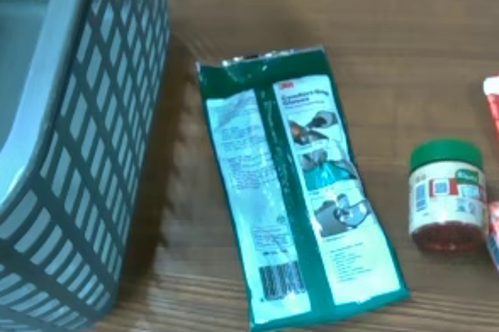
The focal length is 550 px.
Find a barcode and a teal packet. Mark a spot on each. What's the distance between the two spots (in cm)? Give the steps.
Barcode: at (280, 276), depth ≈ 47.5 cm
Teal packet: at (314, 248), depth ≈ 48.8 cm
Offset across the image ≈ 3.8 cm
Depth offset = 48.8 - 47.5 = 1.3 cm
Total distance = √(offset across the image² + depth offset²) = √(3.8² + 1.3²) = 4.0 cm
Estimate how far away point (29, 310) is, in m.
0.339
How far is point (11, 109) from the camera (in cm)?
53.9
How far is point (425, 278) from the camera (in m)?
0.495
